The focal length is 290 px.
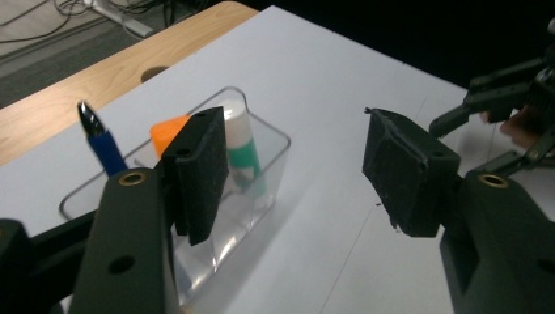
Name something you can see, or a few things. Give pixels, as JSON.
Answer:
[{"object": "clear plastic organiser tray", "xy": [262, 162]}]

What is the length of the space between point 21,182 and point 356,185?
309mm

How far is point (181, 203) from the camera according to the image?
0.274ft

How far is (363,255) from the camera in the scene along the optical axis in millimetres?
246

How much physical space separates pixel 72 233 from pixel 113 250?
25mm

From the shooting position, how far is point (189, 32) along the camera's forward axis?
45.8cm

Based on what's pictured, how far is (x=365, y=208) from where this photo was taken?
0.275 m

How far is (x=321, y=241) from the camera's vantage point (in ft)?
0.817

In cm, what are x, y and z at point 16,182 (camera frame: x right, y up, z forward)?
(-22.9, -2.2, 24.7)

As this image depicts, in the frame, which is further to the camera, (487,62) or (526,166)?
(487,62)

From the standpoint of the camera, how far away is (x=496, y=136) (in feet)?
1.189

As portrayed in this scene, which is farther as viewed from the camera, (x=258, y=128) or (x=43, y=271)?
(x=258, y=128)

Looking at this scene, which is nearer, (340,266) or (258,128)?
(258,128)

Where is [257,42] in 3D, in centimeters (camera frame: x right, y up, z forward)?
(-3.1, 17.3, 42.8)

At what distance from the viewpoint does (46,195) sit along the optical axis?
244 mm

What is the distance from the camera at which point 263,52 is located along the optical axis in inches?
16.26

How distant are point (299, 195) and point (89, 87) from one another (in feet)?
0.979

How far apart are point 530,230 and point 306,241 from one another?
0.649 ft
